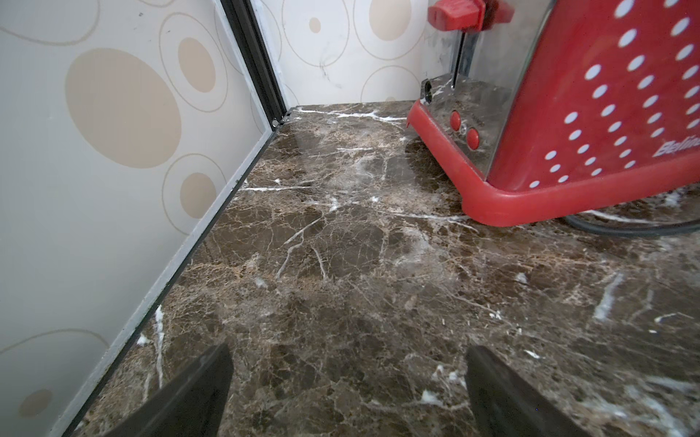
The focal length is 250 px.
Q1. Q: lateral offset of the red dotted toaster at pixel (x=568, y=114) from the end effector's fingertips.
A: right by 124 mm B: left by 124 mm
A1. A

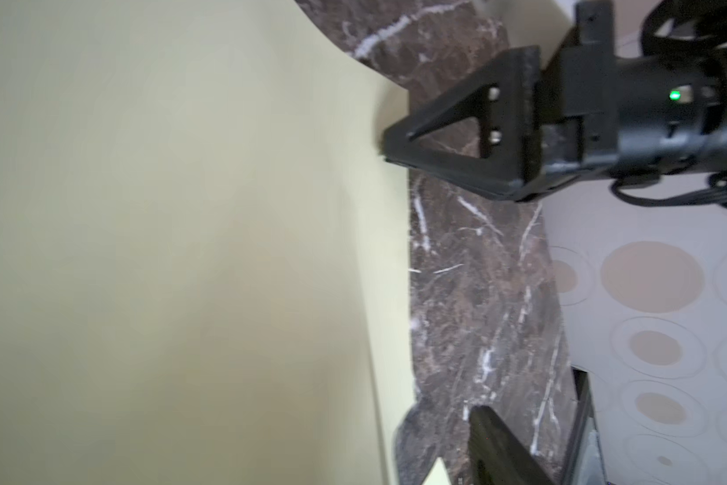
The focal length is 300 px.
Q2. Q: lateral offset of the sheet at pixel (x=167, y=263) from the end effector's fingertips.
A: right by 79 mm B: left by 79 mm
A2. B

